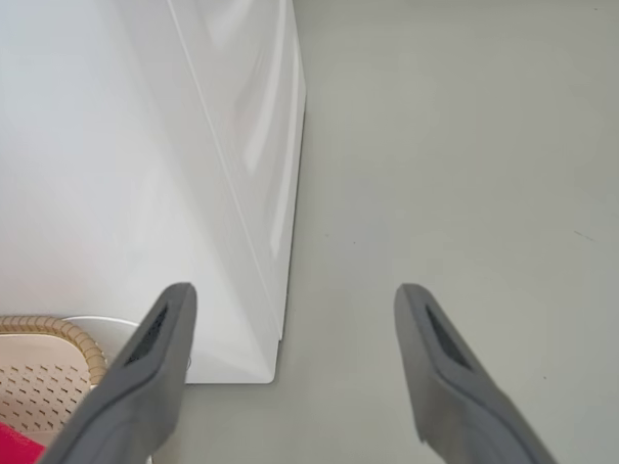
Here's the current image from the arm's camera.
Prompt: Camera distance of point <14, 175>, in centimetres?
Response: Approximately 21.7 cm.

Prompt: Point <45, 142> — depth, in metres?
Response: Looks like 0.201 m.

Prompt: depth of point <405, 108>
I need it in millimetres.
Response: The depth is 589 mm.

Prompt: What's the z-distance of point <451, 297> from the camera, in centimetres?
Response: The camera is 41.6 cm from point <451, 297>.

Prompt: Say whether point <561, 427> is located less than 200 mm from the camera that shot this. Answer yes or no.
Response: No

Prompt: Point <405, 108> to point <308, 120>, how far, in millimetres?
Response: Estimated: 114 mm.

